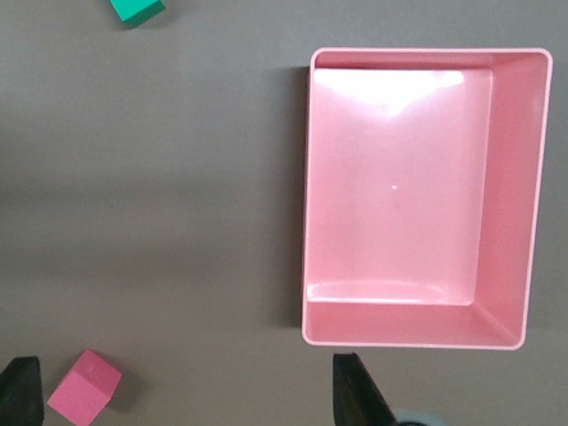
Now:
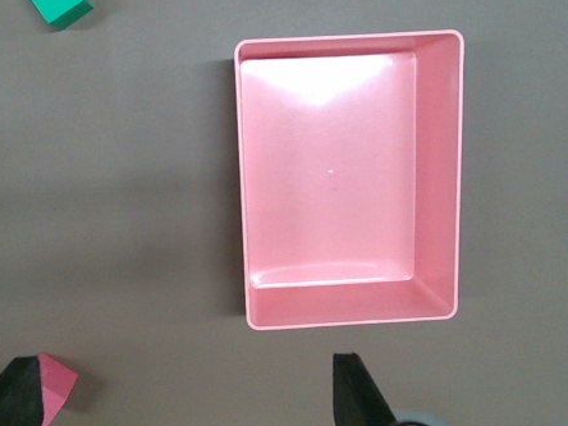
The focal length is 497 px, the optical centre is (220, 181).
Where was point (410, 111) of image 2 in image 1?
[482, 131]
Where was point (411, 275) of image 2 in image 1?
[471, 301]
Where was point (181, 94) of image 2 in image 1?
[247, 99]
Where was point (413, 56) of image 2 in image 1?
[490, 74]
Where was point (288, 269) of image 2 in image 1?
[343, 284]
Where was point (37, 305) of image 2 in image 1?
[88, 301]
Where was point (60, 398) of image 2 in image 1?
[105, 396]
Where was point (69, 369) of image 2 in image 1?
[114, 367]
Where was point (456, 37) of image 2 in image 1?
[544, 56]
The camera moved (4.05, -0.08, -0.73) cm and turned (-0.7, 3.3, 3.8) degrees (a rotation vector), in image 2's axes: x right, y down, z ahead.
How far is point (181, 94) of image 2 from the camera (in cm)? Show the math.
Match in image 1: (247, 99)
Lens distortion: small
Without the rotation = (247, 99) rotated by (0.7, -3.3, -3.8) degrees = (213, 92)
Parallax in x = 213 − 181 = 32 px
Pixels from centre = 213 − 220 = -7 px
Depth = (focal length × move right − pixels from centre × move ahead) / parallax = (497 × 4.05 − (-7) × (-0.73)) / 32 = (2012.85 − 5.11) / 32 = 2007.74 / 32 = 62.7 cm
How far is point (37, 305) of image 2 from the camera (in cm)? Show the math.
Match in image 1: (88, 301)
Lens distortion: small
Without the rotation = (88, 301) rotated by (0.7, -3.3, -3.8) degrees = (66, 306)
Parallax in x = 66 − 37 = 29 px
Pixels from centre = 66 − 220 = -154 px
Depth = (focal length × move right − pixels from centre × move ahead) / parallax = (497 × 4.05 − (-154) × (-0.73)) / 29 = (2012.85 − 112.42) / 29 = 1900.43 / 29 = 65.5 cm
